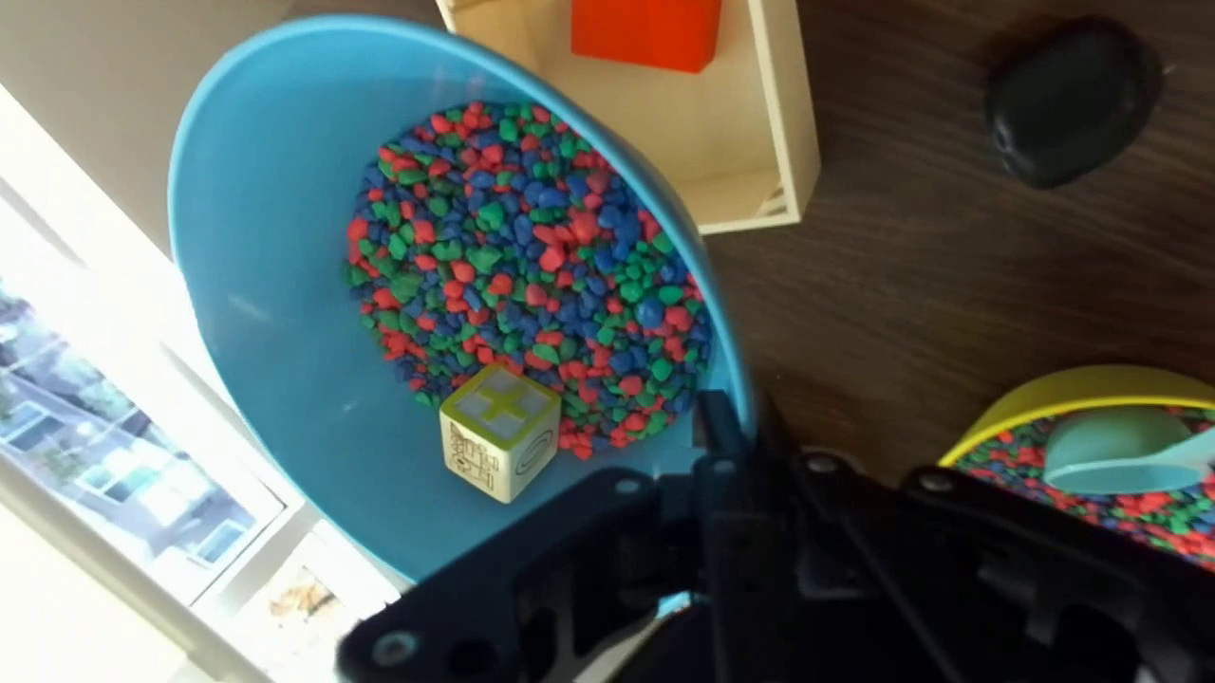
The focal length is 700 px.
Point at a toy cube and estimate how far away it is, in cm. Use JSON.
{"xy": [500, 432], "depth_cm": 21.5}
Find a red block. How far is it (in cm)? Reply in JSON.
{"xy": [645, 34], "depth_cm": 30.0}
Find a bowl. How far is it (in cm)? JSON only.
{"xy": [276, 256], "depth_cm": 21.6}
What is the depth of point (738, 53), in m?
0.317
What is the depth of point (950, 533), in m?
0.113
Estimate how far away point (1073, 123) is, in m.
0.244
